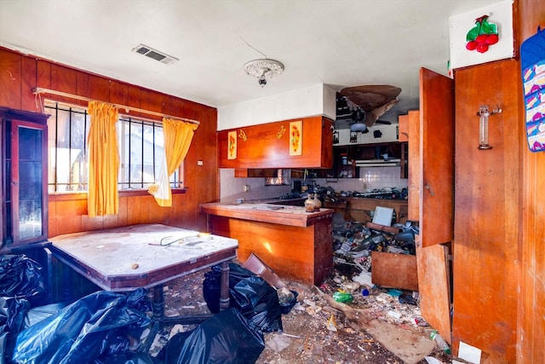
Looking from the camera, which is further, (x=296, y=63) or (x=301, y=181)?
(x=301, y=181)

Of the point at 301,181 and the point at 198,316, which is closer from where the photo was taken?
the point at 198,316

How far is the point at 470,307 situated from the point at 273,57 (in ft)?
8.73

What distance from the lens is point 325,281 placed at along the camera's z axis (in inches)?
130

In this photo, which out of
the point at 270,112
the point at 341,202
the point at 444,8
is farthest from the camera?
the point at 341,202

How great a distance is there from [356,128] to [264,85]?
2013 mm

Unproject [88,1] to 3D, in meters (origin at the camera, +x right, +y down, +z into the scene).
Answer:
(-1.23, -1.21, 1.74)

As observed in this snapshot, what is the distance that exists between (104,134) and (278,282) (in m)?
2.65

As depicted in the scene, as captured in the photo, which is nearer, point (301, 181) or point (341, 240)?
point (341, 240)

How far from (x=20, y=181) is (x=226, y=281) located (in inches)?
80.0

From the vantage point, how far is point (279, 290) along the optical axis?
297 cm

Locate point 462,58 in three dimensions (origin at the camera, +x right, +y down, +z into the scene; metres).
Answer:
(1.37, -0.89, 1.87)

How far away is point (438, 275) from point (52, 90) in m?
4.00

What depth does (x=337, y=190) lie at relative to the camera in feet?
22.9

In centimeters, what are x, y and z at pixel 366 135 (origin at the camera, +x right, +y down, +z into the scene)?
(230, -112, 632)

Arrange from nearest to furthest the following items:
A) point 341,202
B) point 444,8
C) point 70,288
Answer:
point 444,8 → point 70,288 → point 341,202

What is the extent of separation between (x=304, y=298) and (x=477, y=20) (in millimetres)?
2843

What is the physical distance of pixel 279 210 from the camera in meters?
3.44

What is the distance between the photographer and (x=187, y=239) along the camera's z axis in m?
2.67

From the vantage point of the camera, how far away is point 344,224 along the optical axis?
601cm

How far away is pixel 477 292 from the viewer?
6.04ft

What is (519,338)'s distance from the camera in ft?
5.47

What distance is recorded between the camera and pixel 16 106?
246 centimetres
